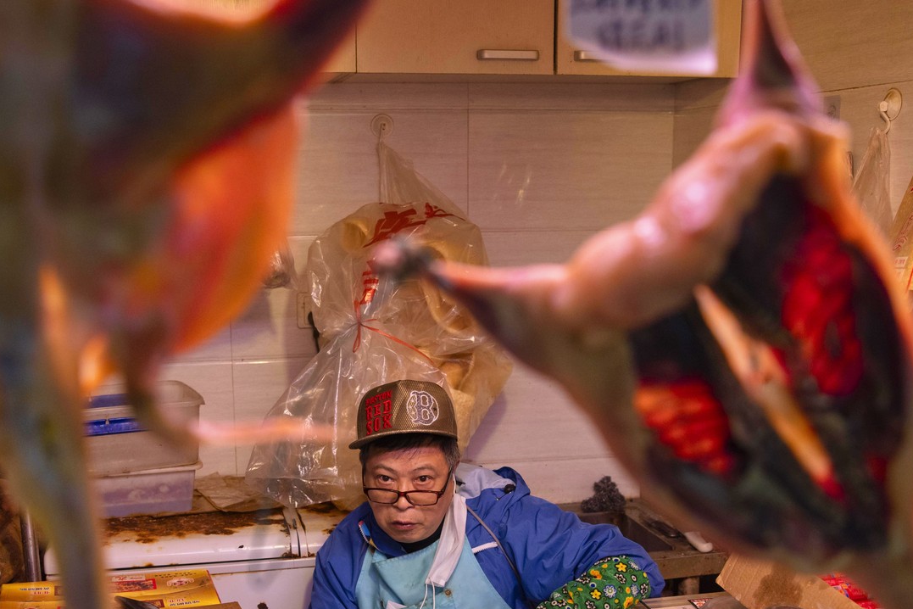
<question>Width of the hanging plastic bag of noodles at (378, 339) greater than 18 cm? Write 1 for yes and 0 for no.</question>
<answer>1</answer>
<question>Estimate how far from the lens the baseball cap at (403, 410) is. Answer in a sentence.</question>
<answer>The baseball cap at (403, 410) is at a depth of 233 cm.</answer>
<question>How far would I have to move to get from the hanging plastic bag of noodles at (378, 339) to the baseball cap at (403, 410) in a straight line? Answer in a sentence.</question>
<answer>The direct distance between the hanging plastic bag of noodles at (378, 339) and the baseball cap at (403, 410) works out to 33 cm.</answer>
